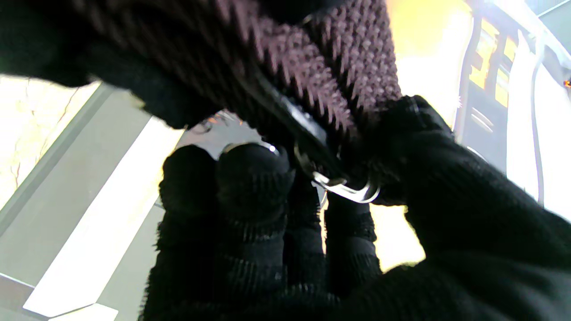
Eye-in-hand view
Comparing how far point x=170, y=288 and point x=76, y=261 are from the camera, the nearer is point x=170, y=288.
The depth at point x=536, y=62 is 78.6 cm.
The distance from the camera to point x=127, y=187 is 34.0 cm.
Relative to the camera, point x=560, y=198 is deeper than point x=79, y=292 by 36.3 cm.
Measured from the camera, point x=67, y=171 is 32.6 cm away.
Point x=127, y=187 and point x=76, y=261 sit about 10.7 cm from each other.
